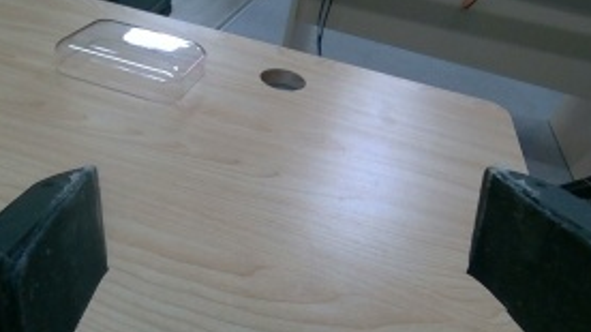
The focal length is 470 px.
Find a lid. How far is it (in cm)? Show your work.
Pixel: (131, 56)
Opposite edges: (58, 40), (201, 78)
Apparent size = √((201 − 58)² + (78 − 40)²) = 148 px
True size ≈ 13.7 cm
Distance = focal length × true size ÷ apparent size = 470 × 13.7 ÷ 148 = 43.5 cm
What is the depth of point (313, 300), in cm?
27.5
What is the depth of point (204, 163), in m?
0.362
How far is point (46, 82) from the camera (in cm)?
42.2
